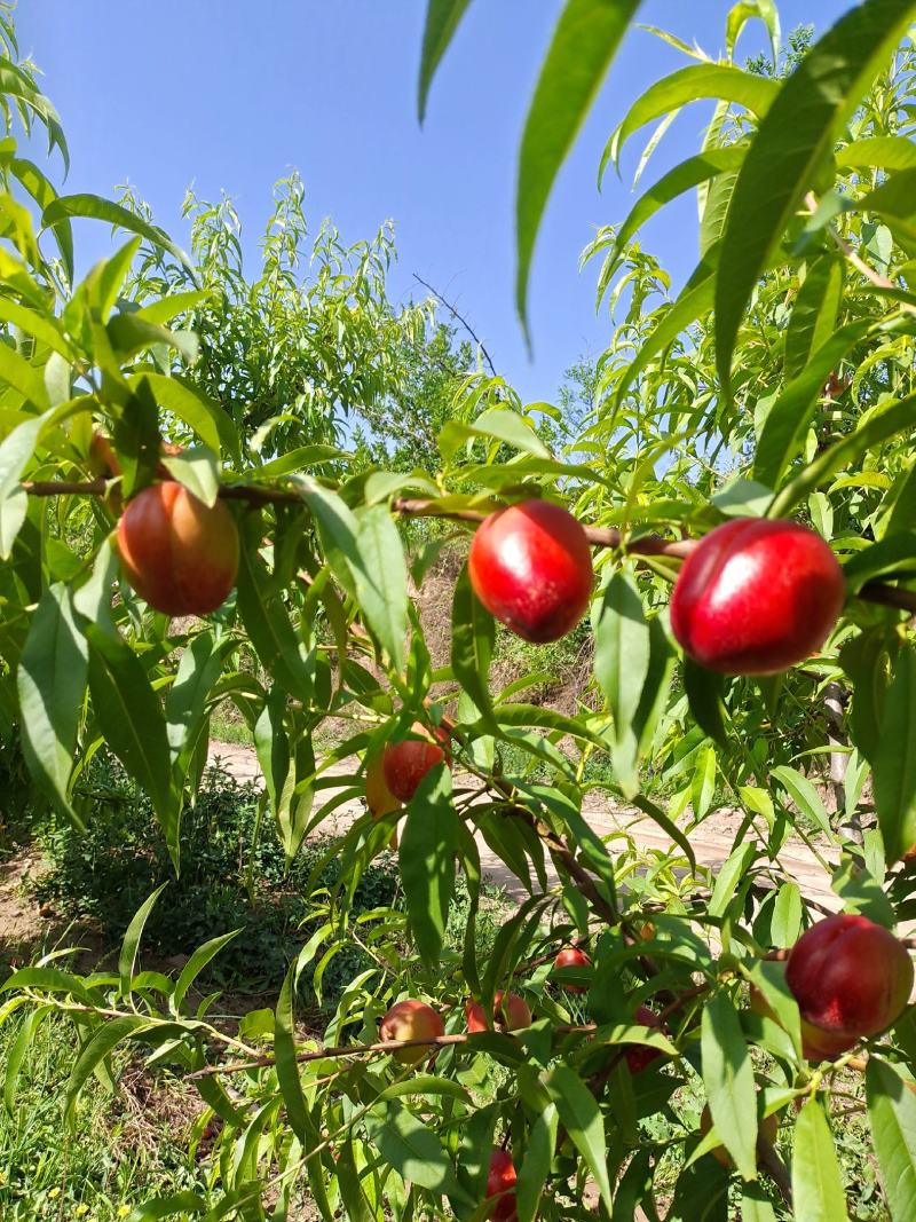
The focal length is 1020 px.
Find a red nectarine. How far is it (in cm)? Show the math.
Location: (756, 597)
Endpoints: (676, 636), (836, 559)
Size in the image = √((836 − 676)² + (636 − 559)²) = 178 px
Physical size ≈ 6.5 cm
Distance = focal length × physical size / size in the image = 1020 × 6.5 / 178 = 37.2 cm
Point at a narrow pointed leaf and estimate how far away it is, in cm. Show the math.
Location: (53, 692)
Endpoints: (55, 584), (57, 806)
Size in the image = √((57 − 55)² + (806 − 584)²) = 222 px
Physical size ≈ 8.4 cm
Distance = focal length × physical size / size in the image = 1020 × 8.4 / 222 = 38.6 cm
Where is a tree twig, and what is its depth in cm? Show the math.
Location: (368, 1049)
Endpoints: (188, 1074), (595, 1026)
Size in the image = √((595 − 188)² + (1074 − 1026)²) = 410 px
Physical size ≈ 27.4 cm
Distance = focal length × physical size / size in the image = 1020 × 27.4 / 410 = 68.2 cm
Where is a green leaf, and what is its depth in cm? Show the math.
Location: (132, 724)
Endpoints: (93, 623), (176, 865)
Size in the image = √((176 − 93)² + (865 − 623)²) = 256 px
Physical size ≈ 10.9 cm
Distance = focal length × physical size / size in the image = 1020 × 10.9 / 256 = 43.4 cm
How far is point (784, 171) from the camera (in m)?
0.31
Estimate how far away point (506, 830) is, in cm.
63.3
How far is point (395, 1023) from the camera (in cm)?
78.6
